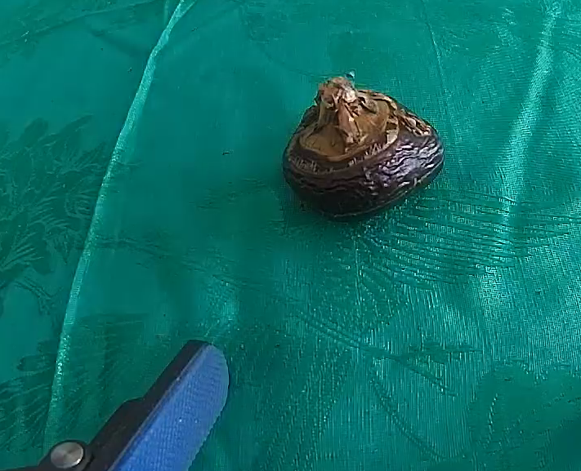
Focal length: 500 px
What's the camera depth reading for the point at [512, 417], in inches?
=> About 3.9 inches.
Camera distance of the point at [279, 261], in inches?
=> About 5.3 inches.
In the actual world, the point at [547, 131] is how far from the point at [346, 137], in inches?
=> About 2.6 inches.
From the camera, how far is the point at [346, 137], in inches?
=> About 4.6 inches.
Which has the larger depth value, the point at [547, 131] or the point at [473, 338]?
=> The point at [547, 131].
Quick one: depth of the point at [415, 323], in inches?
=> About 4.6 inches.
